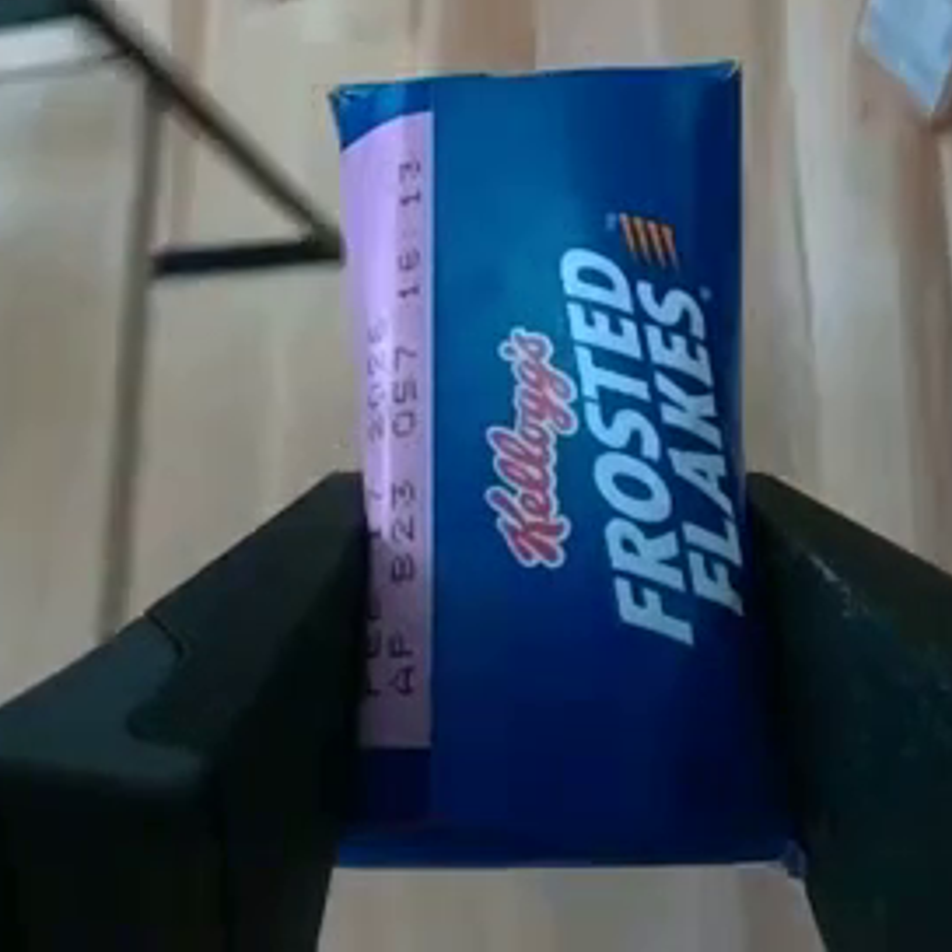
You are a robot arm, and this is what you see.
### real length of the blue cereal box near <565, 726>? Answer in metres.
around 0.066 meters

